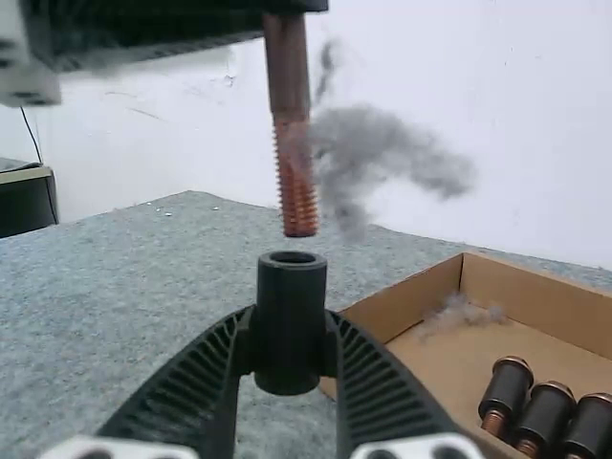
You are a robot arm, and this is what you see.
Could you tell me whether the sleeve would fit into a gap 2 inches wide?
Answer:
yes
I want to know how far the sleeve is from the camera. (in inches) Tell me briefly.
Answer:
Around 4.4 inches.
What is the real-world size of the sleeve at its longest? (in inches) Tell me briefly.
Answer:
I'd say 1.5 inches.
